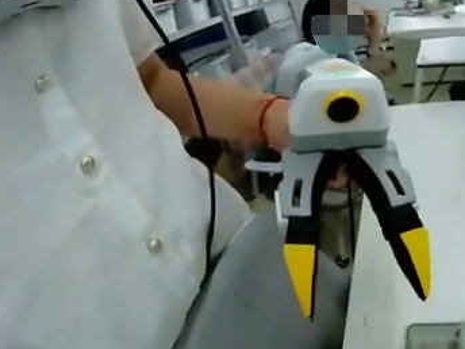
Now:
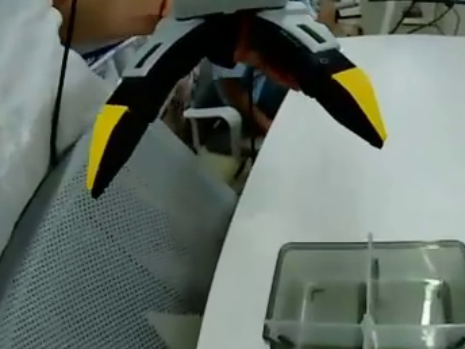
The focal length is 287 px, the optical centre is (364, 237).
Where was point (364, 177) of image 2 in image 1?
[442, 263]
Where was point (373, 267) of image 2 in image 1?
[458, 333]
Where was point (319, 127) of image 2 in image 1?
hidden
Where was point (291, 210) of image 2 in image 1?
[393, 290]
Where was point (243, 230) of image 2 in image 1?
[359, 305]
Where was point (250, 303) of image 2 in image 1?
out of view
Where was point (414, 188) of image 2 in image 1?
out of view
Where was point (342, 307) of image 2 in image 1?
out of view
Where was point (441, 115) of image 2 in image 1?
out of view
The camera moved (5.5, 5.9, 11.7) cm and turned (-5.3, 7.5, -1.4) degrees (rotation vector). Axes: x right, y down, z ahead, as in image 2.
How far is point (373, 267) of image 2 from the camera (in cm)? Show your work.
Same point in image 1: (458, 333)
Lens distortion: too large to triangulate
Depth: about 18.8 cm
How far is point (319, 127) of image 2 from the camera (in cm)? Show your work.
Same point in image 1: hidden, so can't triangulate
Depth: about 32.8 cm
